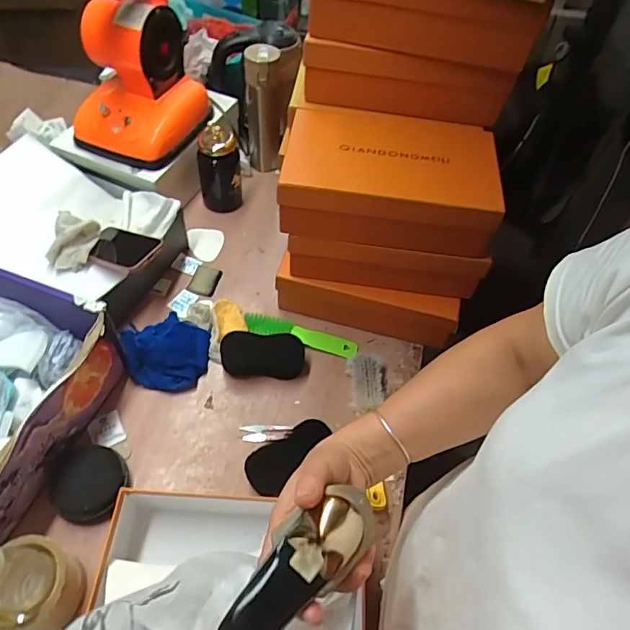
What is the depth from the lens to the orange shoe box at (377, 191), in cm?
71.0
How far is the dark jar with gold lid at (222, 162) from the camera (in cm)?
92.9
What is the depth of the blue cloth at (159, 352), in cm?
75.6
